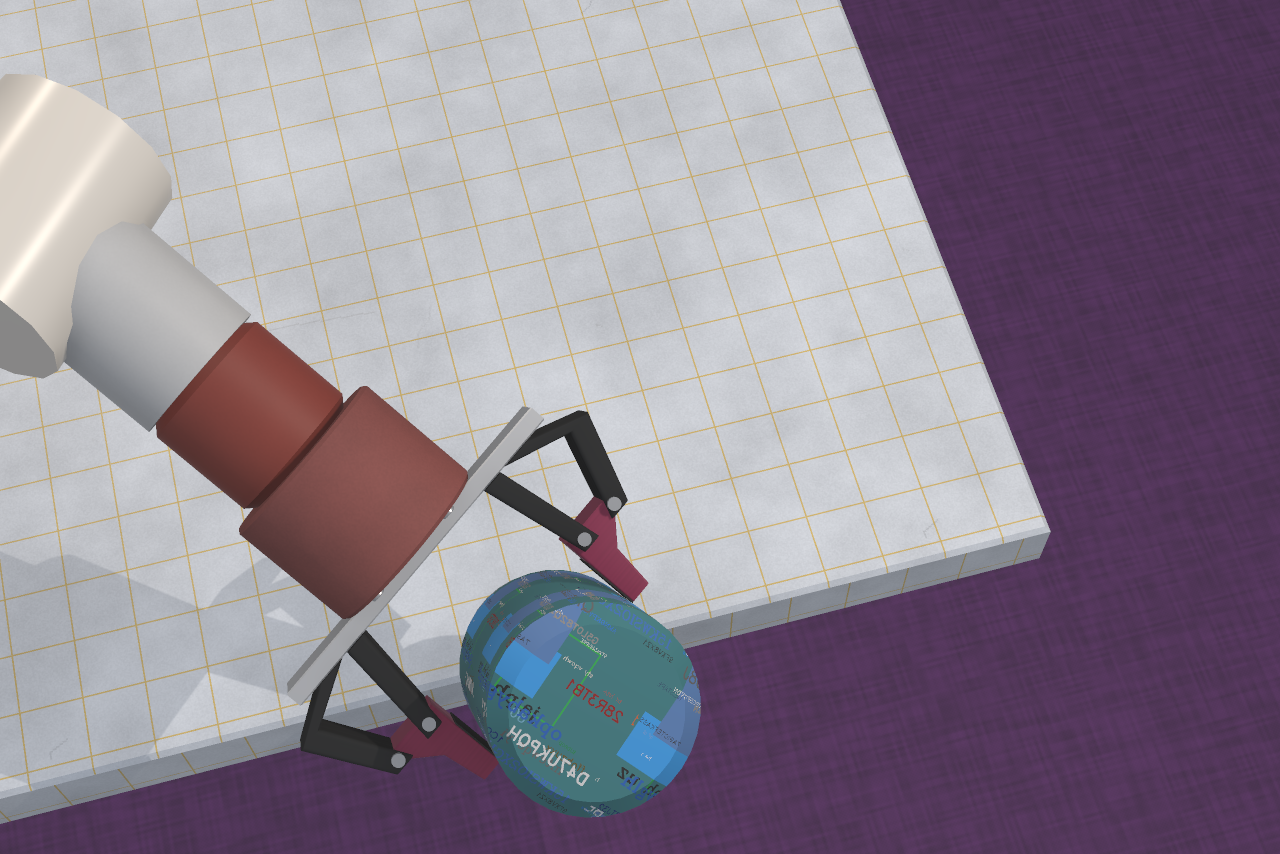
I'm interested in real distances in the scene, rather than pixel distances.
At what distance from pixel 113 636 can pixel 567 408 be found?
0.197 meters

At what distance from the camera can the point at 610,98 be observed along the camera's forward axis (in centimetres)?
87.7

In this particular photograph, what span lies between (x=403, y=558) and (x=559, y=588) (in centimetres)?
5.6

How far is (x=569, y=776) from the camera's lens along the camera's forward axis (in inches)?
23.70

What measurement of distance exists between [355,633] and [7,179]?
6.89 inches

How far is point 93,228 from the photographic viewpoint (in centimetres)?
60.6

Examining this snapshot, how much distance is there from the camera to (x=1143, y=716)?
1.466m

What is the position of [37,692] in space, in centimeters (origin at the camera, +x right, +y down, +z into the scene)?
(-22.7, 10.0, 75.3)

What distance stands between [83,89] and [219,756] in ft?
1.023

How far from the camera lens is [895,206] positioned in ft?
2.787

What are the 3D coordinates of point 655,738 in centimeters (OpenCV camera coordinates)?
(0.5, 9.4, 60.6)

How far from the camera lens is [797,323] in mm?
824

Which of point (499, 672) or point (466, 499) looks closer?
point (499, 672)

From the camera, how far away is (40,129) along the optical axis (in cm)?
60.3

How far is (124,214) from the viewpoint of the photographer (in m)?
0.617

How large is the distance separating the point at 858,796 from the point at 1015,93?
64.3cm

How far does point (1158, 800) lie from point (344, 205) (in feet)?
2.788

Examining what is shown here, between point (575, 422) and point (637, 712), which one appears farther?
point (575, 422)

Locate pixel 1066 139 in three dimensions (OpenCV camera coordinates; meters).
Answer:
(0.362, -0.244, 1.700)

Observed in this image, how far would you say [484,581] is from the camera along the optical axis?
0.773 metres
